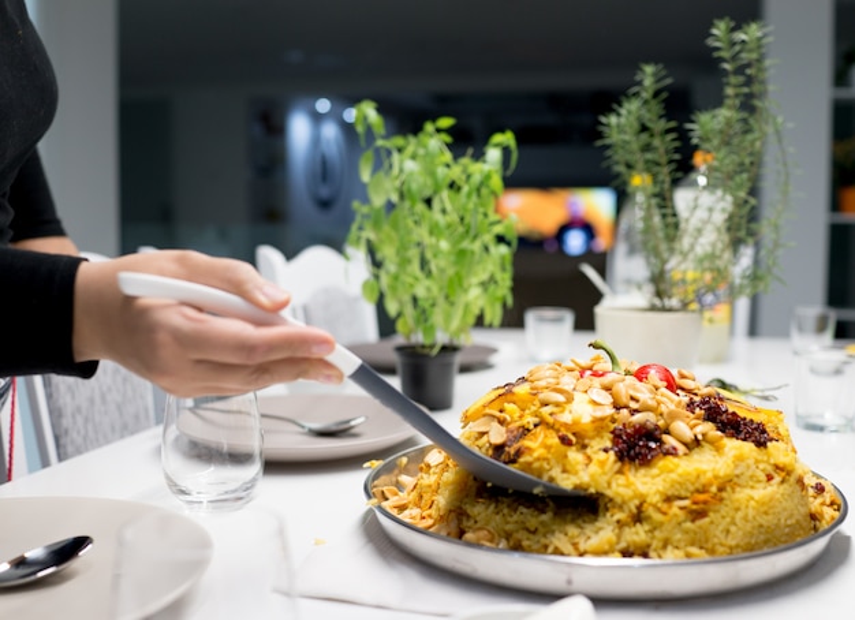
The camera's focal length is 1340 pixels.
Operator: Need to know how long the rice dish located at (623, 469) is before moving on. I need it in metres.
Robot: roughly 0.333 m
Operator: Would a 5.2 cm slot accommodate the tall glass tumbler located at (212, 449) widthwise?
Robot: no
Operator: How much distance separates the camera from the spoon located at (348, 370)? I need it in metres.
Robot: roughly 0.875 m
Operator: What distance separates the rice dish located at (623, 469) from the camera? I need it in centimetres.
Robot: roughly 96.0 cm
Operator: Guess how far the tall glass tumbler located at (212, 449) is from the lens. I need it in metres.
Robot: roughly 1.092 m
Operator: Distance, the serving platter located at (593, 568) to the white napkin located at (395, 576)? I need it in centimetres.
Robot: roughly 15.1 cm
